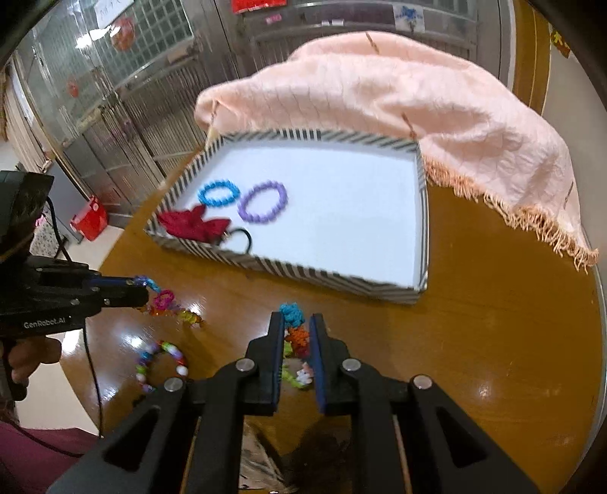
<question>depth from camera for the spot at pixel x=152, y=133
Measure in m.</question>
<answer>0.898</answer>
<question>Who's closer to the camera, the spot at pixel x=274, y=266 or the spot at pixel x=202, y=282?</question>
<answer>spot at pixel x=274, y=266</answer>
<question>What depth would a depth sensor at the camera report for the spot at pixel x=148, y=99? Measure in m.</question>
<answer>0.715</answer>
